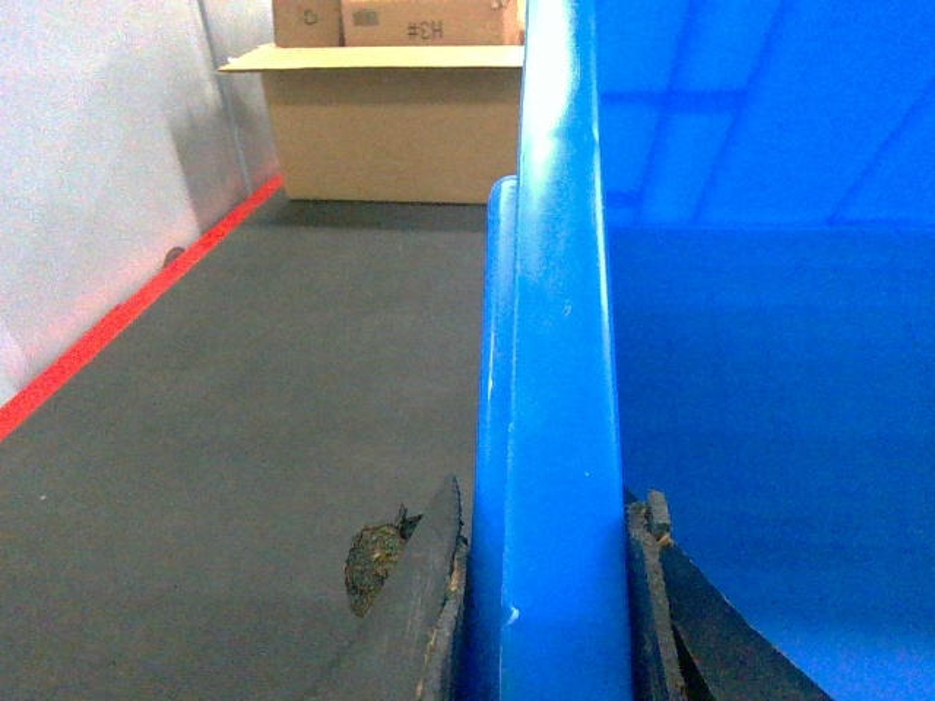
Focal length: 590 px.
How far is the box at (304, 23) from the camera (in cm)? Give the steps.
Actual span: about 11.1 cm
Edges: (273, 23), (339, 23)
Span in pixels = 339 - 273 = 66 px
Depth = focal length * actual span / span in pixels = 590 * 11.1 / 66 = 99.2 cm
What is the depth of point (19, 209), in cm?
66.3
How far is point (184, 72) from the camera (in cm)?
93.9
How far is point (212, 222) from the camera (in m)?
1.013
